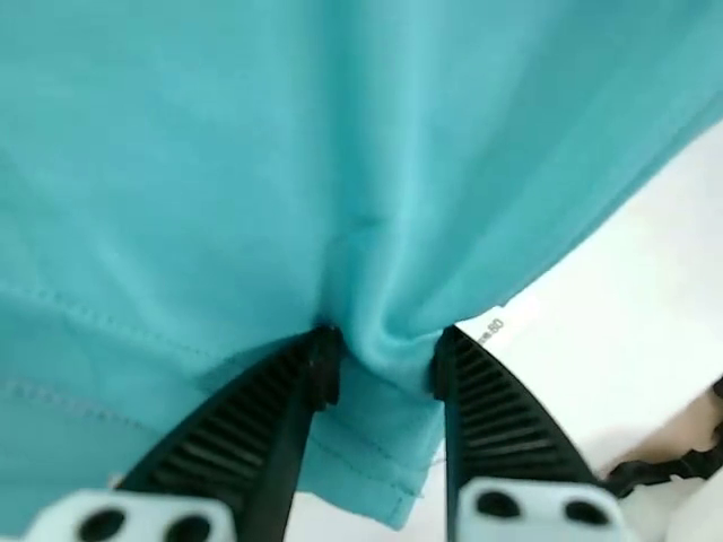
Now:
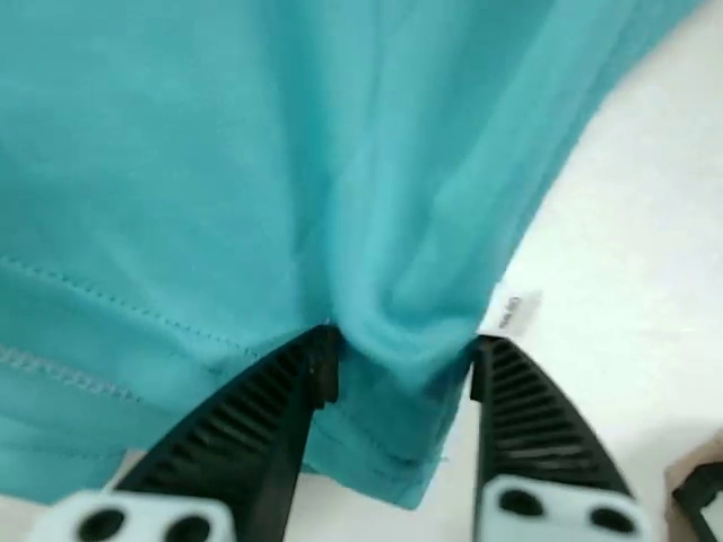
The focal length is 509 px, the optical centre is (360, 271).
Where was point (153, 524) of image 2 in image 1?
on the gripper
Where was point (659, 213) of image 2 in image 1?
[623, 250]
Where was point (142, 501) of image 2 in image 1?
on the gripper
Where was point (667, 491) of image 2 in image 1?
hidden
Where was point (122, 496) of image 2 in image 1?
on the gripper
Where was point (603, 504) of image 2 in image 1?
on the gripper
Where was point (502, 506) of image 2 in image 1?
on the gripper
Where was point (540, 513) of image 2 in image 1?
on the gripper
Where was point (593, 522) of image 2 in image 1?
on the gripper
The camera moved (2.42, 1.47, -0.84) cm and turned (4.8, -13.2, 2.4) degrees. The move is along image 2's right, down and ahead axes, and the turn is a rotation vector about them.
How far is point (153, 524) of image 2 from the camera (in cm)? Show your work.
In image 1: it moves with the camera, so can't triangulate
Depth by eye ~ 7.0 cm
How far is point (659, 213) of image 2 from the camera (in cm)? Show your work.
In image 1: (623, 250)
Lens distortion: small
Corrected for the turn = (623, 250) rotated by (-4.8, 13.2, -2.4) degrees = (794, 277)
Disparity in x = 794 - 659 = 135 px
Pixels from centre = 794 - 360 = 434 px
Depth = (focal length * move right - pixels from centre * move ahead) / disparity = (509 * 2.42 - 434 * (-0.84)) / 135 = (1231.78 - (-364.56)) / 135 = 1596.34 / 135 = 11.8 cm
